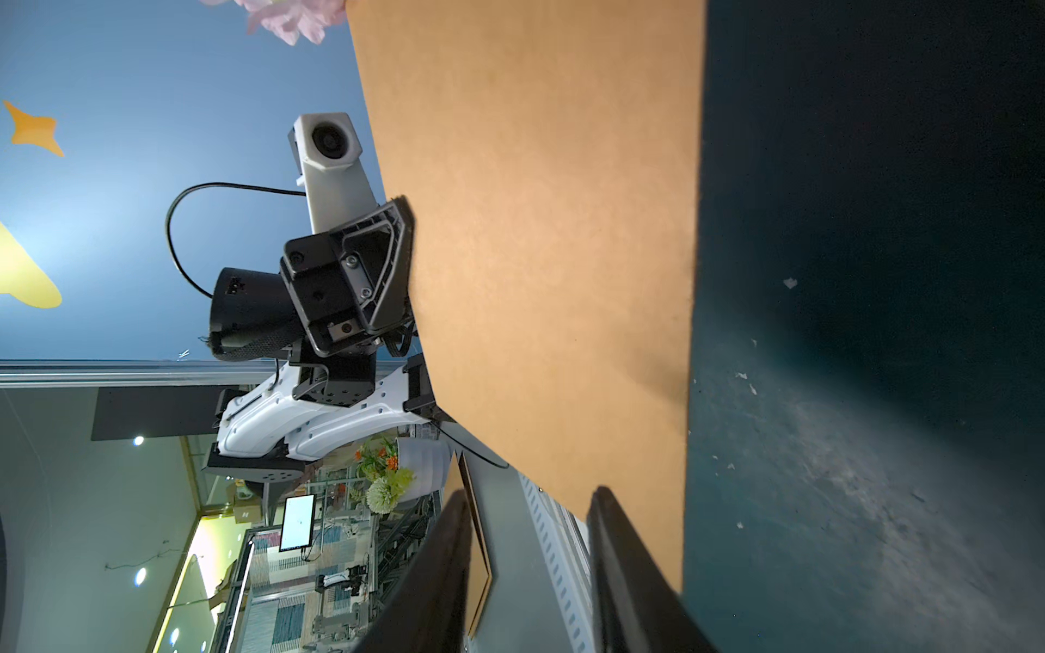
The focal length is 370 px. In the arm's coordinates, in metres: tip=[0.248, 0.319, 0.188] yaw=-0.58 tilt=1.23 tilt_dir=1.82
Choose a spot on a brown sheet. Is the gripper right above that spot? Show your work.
Brown sheet: pixel (535, 103)
Where the gripper would land: (669, 494)
Gap right in the image ≈ 0.014 m (measured parallel to the ground, though from here the point appears left of the landing spot)
Gap up in the image ≈ 0.104 m
Image right, in the arm's axes = (cos(yaw), sin(yaw)) = (cos(-0.58), sin(-0.58)) = (0.836, -0.548)
Image up, in the arm's axes = (-sin(yaw), cos(yaw)) = (0.548, 0.836)
Move = gap right × image right + gap up × image up = 0.014 × (0.836, -0.548) + 0.104 × (0.548, 0.836) = (0.069, 0.079) m
Target = tip + move = (0.248, 0.319) + (0.069, 0.079) = (0.317, 0.398) m
Length of the move = √(0.069² + 0.079²) = 0.105 m
Lined up (within 0.02 m)? 0.105 ≥ 0.02, so no
